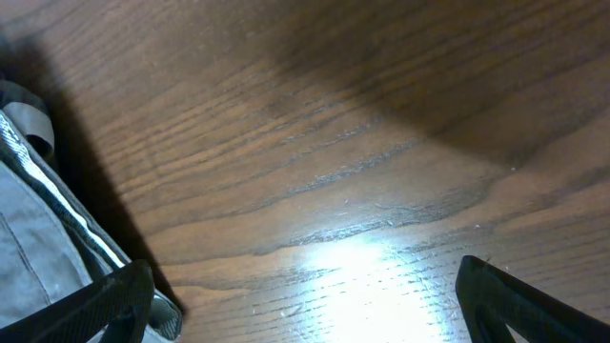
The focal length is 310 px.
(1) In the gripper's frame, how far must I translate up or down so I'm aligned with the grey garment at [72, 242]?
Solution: 5.9 cm down
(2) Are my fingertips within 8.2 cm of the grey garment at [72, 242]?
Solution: no
